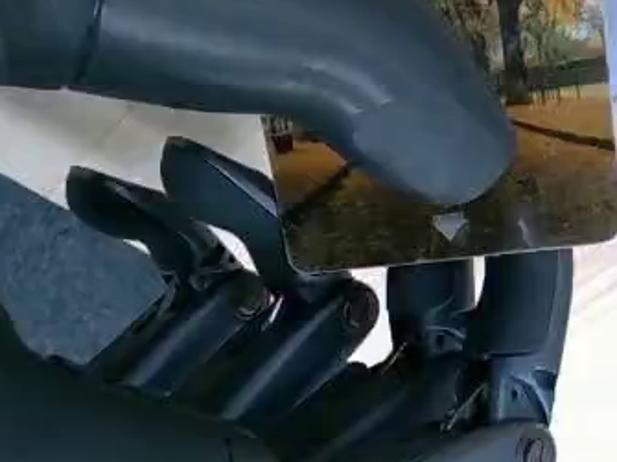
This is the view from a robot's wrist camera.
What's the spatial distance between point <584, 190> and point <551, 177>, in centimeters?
0.6 centimeters
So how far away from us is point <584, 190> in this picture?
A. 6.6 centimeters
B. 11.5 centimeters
B.
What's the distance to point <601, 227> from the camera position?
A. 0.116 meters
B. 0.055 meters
A.
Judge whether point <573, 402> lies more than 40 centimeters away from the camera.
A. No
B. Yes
A.
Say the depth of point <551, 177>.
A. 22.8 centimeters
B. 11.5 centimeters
B.
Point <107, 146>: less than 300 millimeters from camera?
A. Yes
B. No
A.
